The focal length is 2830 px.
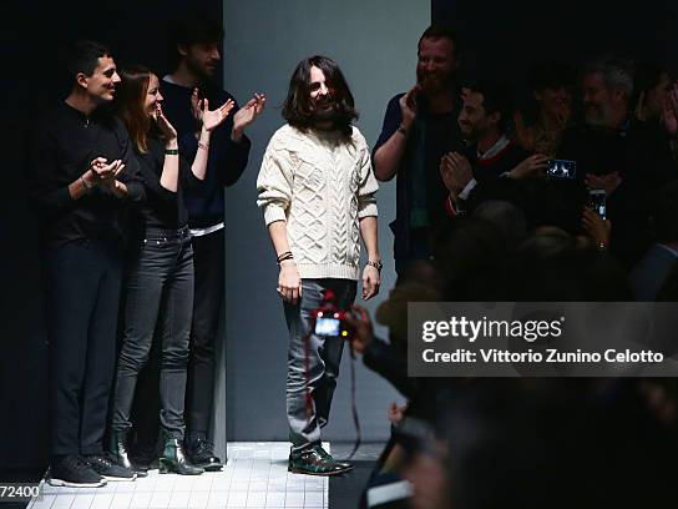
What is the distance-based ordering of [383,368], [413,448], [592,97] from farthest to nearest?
1. [592,97]
2. [383,368]
3. [413,448]

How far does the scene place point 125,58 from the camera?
9.31 m

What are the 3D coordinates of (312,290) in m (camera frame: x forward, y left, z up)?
(9.06, 0.09, -0.11)

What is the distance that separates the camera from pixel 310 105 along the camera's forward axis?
904 centimetres

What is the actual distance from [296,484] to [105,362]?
2.40 ft

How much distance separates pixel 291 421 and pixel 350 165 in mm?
848

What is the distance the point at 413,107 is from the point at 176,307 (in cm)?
103

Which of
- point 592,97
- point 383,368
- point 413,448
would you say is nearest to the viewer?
point 413,448

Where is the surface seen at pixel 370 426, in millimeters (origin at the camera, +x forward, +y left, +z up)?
(10079, -113, -610)

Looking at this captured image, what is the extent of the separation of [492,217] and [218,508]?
83.7 inches

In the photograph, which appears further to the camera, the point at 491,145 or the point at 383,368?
the point at 491,145

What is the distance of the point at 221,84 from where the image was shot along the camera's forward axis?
940 cm

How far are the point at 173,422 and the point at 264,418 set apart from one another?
2.52 ft

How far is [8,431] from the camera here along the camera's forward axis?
9.58 m

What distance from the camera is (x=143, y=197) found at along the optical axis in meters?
9.09

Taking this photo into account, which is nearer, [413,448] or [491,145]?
[413,448]

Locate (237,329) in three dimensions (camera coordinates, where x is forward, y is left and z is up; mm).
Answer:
(10101, 362, -269)

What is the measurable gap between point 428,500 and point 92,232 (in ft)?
20.3

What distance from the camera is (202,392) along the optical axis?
31.5 feet

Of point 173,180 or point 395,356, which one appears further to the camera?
point 173,180

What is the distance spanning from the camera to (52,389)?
9096 mm

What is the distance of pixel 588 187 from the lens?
868cm

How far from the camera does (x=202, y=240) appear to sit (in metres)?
9.46
